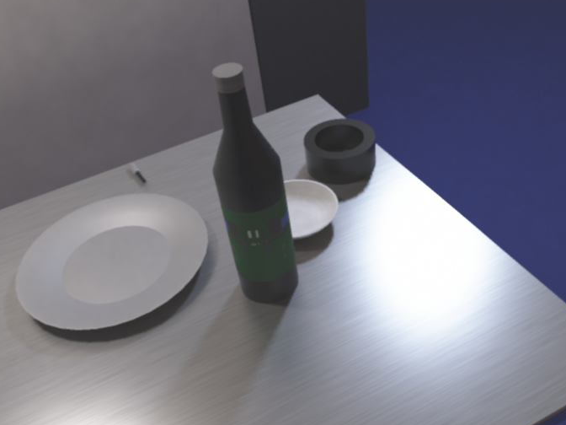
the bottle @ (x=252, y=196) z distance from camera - 0.66 m
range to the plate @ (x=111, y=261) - 0.86 m
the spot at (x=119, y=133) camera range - 1.37 m
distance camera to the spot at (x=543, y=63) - 2.67 m
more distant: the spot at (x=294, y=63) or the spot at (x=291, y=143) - the spot at (x=294, y=63)
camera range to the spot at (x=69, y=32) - 1.21 m
